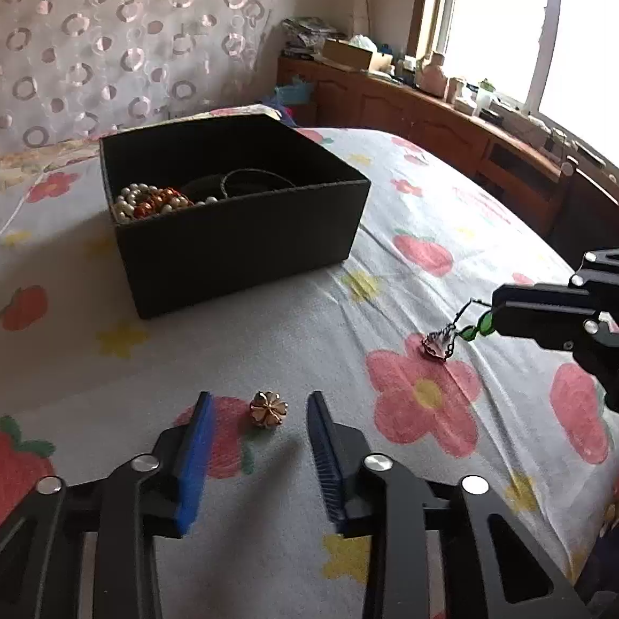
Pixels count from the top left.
1. To grasp the small gold trinket at column 269, row 409, what opening width is needed?
0.6 in
2. I'd like the distance from the camera to the black jewelry box.
Options: 3.4 in | 5.4 in
5.4 in
